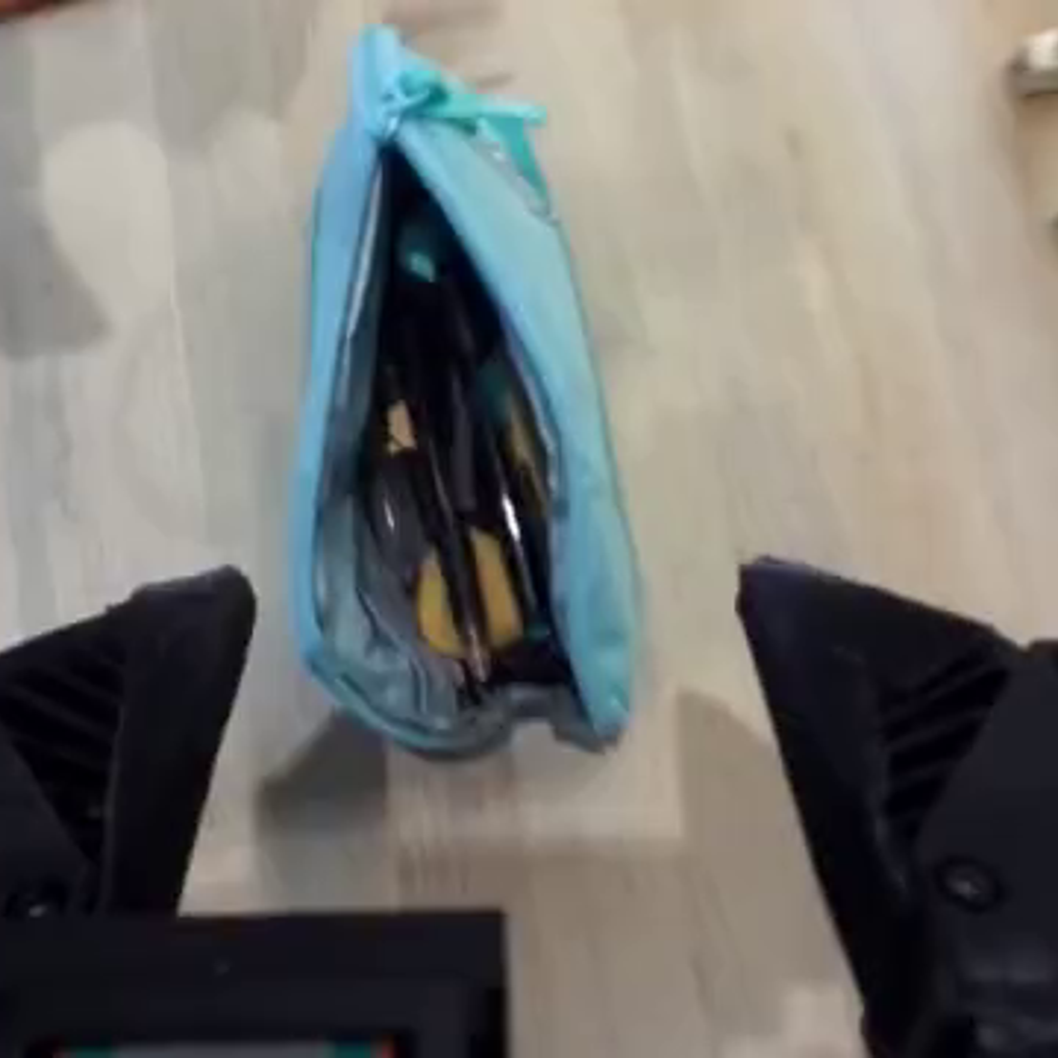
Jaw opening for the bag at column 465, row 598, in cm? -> About 8.4 centimetres, judging by the image.
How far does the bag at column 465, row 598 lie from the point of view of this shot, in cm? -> Around 34.1 centimetres.
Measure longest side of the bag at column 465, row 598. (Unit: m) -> Around 0.196 metres, longest side.
